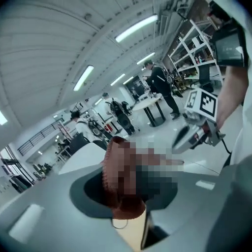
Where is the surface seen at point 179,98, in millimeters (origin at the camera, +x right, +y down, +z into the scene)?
(2276, -1150, 2686)

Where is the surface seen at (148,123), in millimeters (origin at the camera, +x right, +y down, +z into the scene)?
(814, -98, 2643)

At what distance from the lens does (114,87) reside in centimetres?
443.0

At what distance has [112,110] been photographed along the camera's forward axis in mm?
2280

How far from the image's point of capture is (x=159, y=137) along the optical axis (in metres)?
1.686

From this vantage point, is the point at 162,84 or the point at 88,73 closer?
the point at 162,84

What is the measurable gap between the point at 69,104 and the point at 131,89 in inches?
154.41

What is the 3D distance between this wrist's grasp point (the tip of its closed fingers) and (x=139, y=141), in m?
2.002

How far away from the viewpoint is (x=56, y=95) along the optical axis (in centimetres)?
214.5

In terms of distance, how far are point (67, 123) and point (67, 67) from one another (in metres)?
2.209

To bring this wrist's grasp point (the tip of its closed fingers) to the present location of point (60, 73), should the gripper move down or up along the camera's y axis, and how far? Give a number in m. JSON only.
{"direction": "up", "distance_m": 1.571}

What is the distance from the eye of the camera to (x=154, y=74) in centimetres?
152.5

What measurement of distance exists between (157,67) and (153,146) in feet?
6.125

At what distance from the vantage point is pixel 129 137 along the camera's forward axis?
2.572m

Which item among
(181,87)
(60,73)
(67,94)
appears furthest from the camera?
(181,87)

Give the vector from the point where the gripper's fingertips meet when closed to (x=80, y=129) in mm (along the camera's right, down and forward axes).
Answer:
(-924, 24, 1241)

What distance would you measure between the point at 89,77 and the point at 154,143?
363.0 cm

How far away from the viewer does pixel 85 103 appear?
3.977 metres

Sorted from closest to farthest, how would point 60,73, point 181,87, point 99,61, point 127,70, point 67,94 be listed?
1. point 60,73
2. point 99,61
3. point 67,94
4. point 181,87
5. point 127,70

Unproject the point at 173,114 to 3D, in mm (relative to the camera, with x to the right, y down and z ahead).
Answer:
(1432, -349, 2050)

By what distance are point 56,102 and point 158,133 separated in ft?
13.822

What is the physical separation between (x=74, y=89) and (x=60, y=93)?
735mm

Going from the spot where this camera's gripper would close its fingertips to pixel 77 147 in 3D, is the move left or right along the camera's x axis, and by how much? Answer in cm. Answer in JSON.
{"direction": "left", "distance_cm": 47.5}

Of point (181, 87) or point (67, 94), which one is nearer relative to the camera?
point (67, 94)

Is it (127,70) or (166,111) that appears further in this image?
(127,70)

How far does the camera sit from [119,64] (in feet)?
10.593

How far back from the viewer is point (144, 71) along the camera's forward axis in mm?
4288
